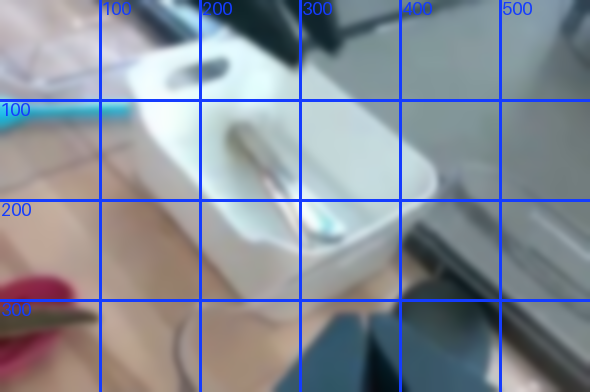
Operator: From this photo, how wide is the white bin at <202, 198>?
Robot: 213 millimetres.
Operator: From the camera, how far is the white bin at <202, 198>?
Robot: 417 millimetres.
